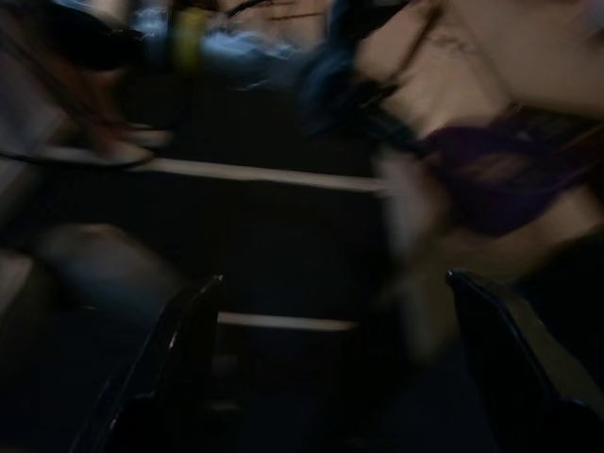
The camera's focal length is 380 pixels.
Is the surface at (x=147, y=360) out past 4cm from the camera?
yes
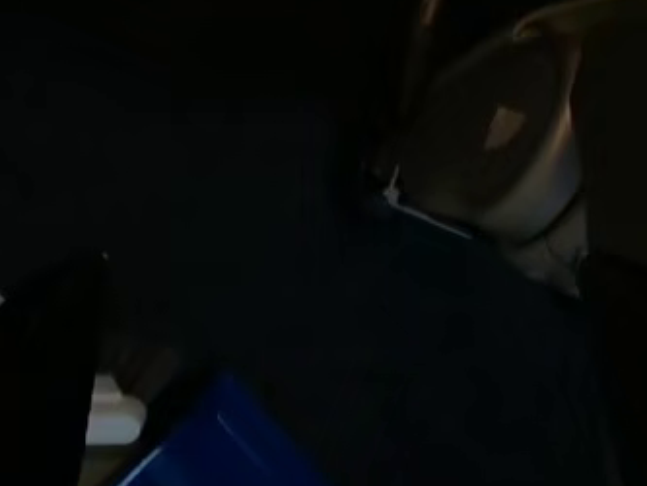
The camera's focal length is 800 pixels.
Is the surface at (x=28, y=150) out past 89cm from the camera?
no
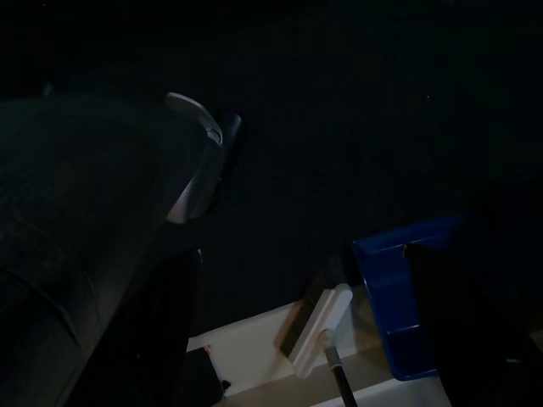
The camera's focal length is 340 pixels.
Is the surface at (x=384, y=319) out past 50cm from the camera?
yes
